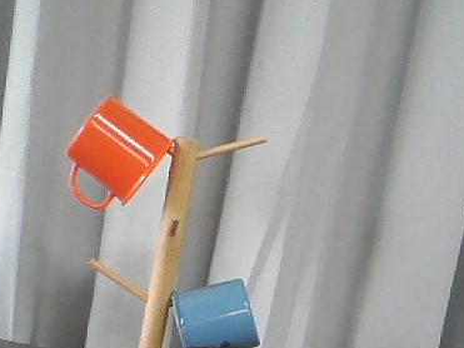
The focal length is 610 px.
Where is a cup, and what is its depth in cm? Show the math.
Pixel: (115, 147)
Endpoints: (76, 133), (141, 181)
Size in the image = √((141 - 76)² + (181 - 133)²) = 81 px
Real size ≈ 6.7 cm
Distance from the camera = focal length × real size / size in the image = 610 × 6.7 / 81 = 50.5 cm
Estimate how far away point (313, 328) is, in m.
0.725
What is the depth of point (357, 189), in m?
0.695
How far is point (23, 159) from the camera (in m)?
0.682
